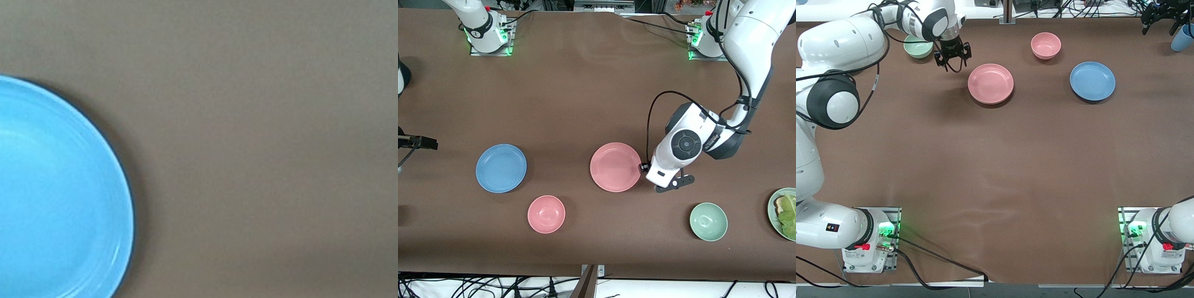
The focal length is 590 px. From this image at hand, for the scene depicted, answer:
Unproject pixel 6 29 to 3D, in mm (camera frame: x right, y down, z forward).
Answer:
(-128, -78, 405)

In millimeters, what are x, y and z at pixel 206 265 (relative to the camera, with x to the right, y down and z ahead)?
(6, 87, 428)

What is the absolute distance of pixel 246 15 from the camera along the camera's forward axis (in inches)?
15.78

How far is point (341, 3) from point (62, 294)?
28.1 cm

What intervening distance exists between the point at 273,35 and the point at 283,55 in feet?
0.048

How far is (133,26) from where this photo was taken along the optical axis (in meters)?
0.403

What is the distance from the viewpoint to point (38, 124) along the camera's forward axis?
40.5 centimetres

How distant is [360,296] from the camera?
0.430 meters

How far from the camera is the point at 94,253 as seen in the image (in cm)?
41.8

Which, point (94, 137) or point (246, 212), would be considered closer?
point (94, 137)

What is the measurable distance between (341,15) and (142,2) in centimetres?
13.0

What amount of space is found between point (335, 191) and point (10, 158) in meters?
0.230

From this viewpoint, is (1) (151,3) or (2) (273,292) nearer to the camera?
(1) (151,3)

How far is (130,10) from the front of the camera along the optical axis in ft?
1.317

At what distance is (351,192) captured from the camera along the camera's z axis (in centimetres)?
41.8

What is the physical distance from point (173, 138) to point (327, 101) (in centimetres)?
10.9

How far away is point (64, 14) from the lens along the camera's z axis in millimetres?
403

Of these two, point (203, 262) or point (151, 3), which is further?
point (203, 262)

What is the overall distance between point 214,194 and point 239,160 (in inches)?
1.18

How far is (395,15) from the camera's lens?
0.400m

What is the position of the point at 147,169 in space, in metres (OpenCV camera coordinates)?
(-0.036, 0.016, 0.417)
